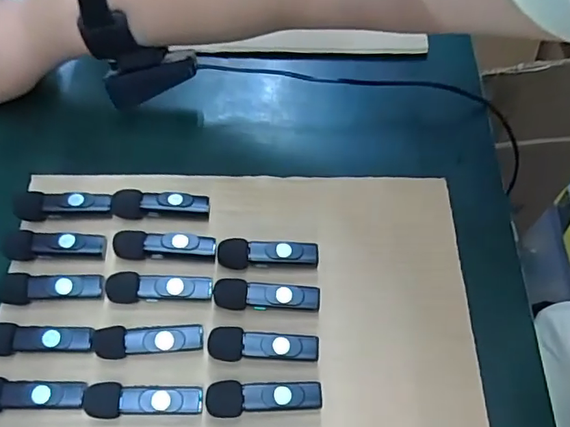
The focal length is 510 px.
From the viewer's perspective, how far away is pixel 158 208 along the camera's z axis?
33.6cm

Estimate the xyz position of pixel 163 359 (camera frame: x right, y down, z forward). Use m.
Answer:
(-0.073, 0.088, 0.298)

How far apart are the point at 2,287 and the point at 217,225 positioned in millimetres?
140

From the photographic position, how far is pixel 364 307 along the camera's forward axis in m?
0.323

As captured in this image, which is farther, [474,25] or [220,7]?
[220,7]

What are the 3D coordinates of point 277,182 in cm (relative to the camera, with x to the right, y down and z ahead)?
(-0.5, -2.2, 36.6)

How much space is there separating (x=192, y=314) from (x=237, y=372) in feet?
0.156

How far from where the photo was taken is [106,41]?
0.349 meters

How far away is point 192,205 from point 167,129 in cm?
12.1

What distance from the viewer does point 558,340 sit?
1.313ft

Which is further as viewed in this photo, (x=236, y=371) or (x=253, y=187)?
(x=253, y=187)

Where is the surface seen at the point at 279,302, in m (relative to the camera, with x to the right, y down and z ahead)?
(-0.004, 0.054, 0.306)

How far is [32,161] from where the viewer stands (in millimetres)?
420

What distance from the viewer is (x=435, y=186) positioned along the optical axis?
1.214 feet

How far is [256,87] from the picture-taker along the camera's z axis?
0.437 m

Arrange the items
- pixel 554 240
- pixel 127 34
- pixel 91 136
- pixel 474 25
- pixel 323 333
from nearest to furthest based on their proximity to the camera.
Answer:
pixel 474 25 < pixel 323 333 < pixel 127 34 < pixel 91 136 < pixel 554 240

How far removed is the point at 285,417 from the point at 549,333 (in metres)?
0.245

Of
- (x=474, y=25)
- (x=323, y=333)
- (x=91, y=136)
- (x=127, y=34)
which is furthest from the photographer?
(x=91, y=136)

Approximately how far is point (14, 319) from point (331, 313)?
197 mm

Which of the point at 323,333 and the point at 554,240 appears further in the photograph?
the point at 554,240

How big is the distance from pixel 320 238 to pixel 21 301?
195mm

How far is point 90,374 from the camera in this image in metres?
0.292

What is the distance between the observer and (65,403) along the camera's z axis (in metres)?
0.273
